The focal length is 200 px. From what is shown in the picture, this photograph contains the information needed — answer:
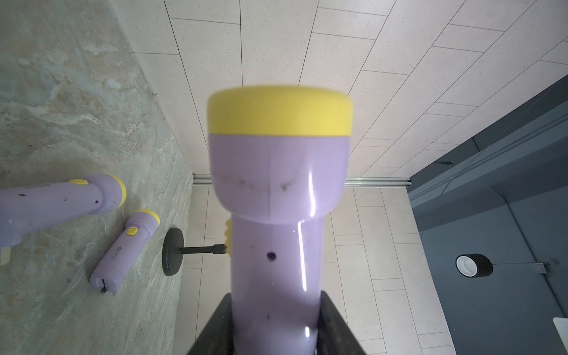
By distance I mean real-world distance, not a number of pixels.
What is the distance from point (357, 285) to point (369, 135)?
19.70 inches

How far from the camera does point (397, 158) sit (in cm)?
74.7

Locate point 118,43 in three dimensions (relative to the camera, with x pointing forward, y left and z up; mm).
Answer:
(308, 245, 209)

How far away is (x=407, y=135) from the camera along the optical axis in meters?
0.635

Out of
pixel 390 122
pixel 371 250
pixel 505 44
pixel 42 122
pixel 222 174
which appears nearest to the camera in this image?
pixel 222 174

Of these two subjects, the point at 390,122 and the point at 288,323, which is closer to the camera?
the point at 288,323

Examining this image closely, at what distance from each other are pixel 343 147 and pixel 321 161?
11 mm

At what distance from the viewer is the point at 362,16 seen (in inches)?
13.91

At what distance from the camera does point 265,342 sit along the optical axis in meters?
0.073

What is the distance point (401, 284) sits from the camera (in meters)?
0.756

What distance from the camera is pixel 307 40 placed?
0.382 meters

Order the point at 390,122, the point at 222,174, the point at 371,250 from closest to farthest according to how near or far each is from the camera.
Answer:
1. the point at 222,174
2. the point at 390,122
3. the point at 371,250

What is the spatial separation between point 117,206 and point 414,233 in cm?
100.3

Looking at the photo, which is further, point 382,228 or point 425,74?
point 382,228

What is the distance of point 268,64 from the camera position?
0.420 m

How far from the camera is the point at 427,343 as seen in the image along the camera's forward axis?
694 millimetres

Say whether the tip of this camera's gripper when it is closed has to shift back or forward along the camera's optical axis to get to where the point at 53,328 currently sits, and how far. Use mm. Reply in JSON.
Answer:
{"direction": "forward", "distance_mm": 110}

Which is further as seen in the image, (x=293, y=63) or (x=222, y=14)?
(x=293, y=63)

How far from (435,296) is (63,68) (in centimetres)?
112.9

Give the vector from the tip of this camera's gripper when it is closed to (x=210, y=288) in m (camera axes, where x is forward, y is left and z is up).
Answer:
(0.562, 0.217, -0.265)

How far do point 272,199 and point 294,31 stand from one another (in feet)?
1.356

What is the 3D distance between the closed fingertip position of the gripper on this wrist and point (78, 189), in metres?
0.228

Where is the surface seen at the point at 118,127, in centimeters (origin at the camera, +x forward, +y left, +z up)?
(30.8, 24.5, 8.6)

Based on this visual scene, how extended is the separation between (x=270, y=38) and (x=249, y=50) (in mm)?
46

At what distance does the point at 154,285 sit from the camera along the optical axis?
1.389 feet

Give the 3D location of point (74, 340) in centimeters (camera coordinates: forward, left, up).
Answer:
(23.0, 23.6, -16.8)

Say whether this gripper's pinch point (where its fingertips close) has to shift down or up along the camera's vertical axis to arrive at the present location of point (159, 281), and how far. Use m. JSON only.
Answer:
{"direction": "down", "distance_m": 0.152}
